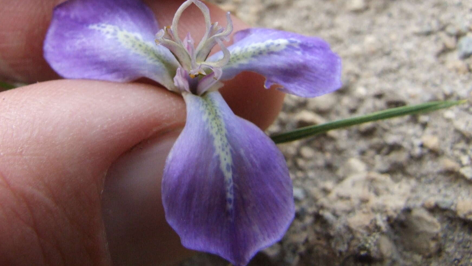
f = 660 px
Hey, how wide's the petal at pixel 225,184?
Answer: Around 1.6 centimeters across.
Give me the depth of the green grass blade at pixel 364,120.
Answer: 8.8 centimeters.
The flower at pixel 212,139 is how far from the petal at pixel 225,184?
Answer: Best guess: 0.6 centimeters.
